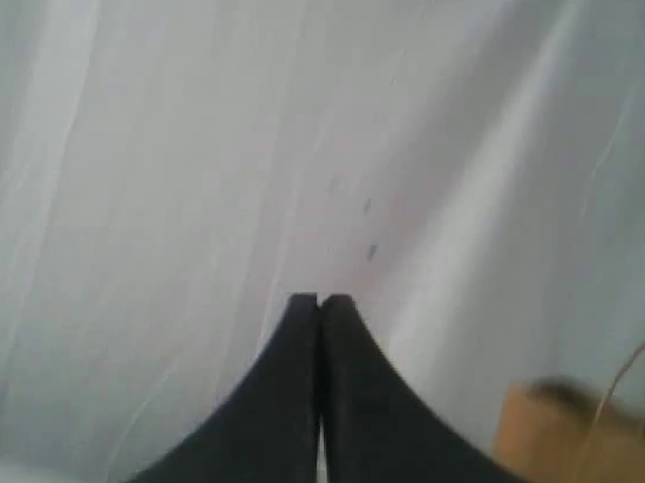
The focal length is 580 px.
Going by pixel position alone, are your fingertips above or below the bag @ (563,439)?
above

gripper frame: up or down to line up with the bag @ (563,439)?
down

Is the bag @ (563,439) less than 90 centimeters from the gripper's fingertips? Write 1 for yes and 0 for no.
1

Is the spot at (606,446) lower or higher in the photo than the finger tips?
lower

